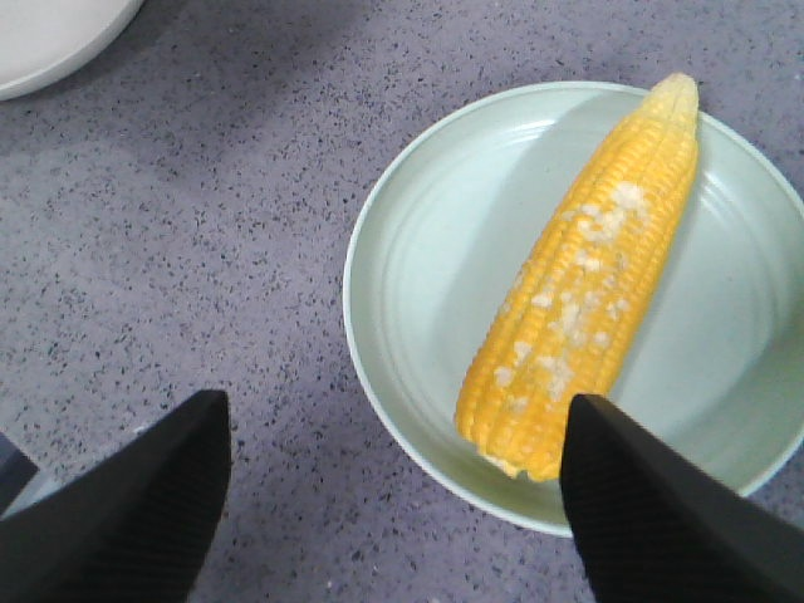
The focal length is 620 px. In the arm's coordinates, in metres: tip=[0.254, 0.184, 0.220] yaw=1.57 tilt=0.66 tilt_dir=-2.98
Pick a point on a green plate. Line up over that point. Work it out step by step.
Green plate: pixel (402, 250)
Where the gripper would land: (435, 448)
Gap right in the image ≈ -0.016 m
Gap up in the image ≈ 0.085 m
Image right, in the arm's axes = (cos(yaw), sin(yaw)) = (cos(1.57), sin(1.57)) = (0.001, 1.000)
Image up, in the arm's axes = (-sin(yaw), cos(yaw)) = (-1.000, 0.001)
Move = gap right · image right + gap up · image up = -0.016 · (0.001, 1.000) + 0.085 · (-1.000, 0.001) = (-0.085, -0.016) m
Target = tip + move = (0.254, 0.184) + (-0.085, -0.016) = (0.169, 0.168) m
Distance to move = √((-0.085)² + (-0.016)²) = 0.086 m
Lined up before the move (within 0.02 m)? 0.086 ≥ 0.02, so no
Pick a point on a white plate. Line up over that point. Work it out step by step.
White plate: pixel (50, 38)
Where the gripper would land: (435, 448)
Gap right in the image ≈ -0.208 m
Gap up in the image ≈ 0.214 m
Image right, in the arm's axes = (cos(yaw), sin(yaw)) = (cos(1.57), sin(1.57)) = (0.001, 1.000)
Image up, in the arm's axes = (-sin(yaw), cos(yaw)) = (-1.000, 0.001)
Move = gap right · image right + gap up · image up = -0.208 · (0.001, 1.000) + 0.214 · (-1.000, 0.001) = (-0.214, -0.208) m
Target = tip + move = (0.254, 0.184) + (-0.214, -0.208) = (0.040, -0.024) m
Distance to move = √((-0.214)² + (-0.208)²) = 0.298 m
Lined up before the move (within 0.02 m)? 0.298 ≥ 0.02, so no
